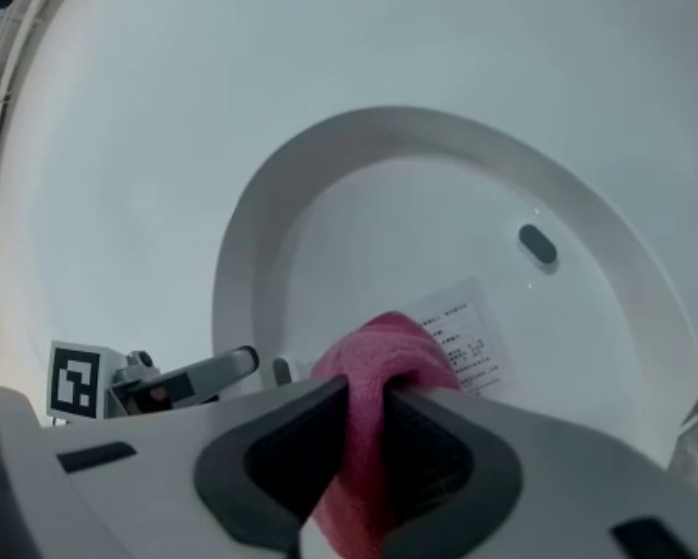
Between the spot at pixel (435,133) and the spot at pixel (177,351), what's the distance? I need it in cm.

Roughly 48.4 centimeters.

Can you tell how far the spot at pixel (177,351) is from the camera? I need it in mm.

That's 378 millimeters.

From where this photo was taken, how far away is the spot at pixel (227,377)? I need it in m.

I'd say 0.189 meters.

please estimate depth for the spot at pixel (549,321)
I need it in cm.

I'd say 18.6 centimeters.

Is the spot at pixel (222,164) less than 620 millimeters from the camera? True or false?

true

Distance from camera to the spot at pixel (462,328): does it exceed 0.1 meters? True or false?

true

